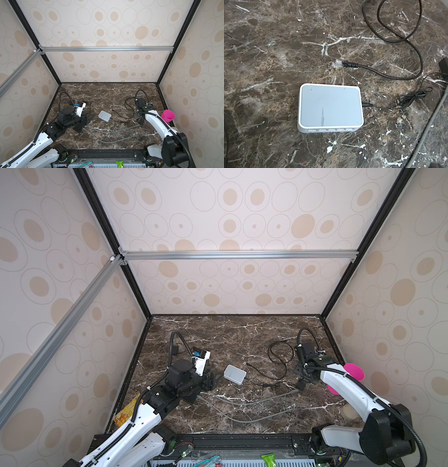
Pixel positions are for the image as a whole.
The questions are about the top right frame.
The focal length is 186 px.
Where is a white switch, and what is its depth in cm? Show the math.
Position in the image: (330, 108)
Edges: (298, 108), (362, 108)
Size in the image = 362 − 298 = 64 px
True size ≈ 10.5 cm
Distance from the camera = focal length × true size / size in the image = 186 × 10.5 / 64 = 30.5 cm
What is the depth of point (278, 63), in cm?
32.7
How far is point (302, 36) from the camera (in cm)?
37.6
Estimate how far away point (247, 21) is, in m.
0.346
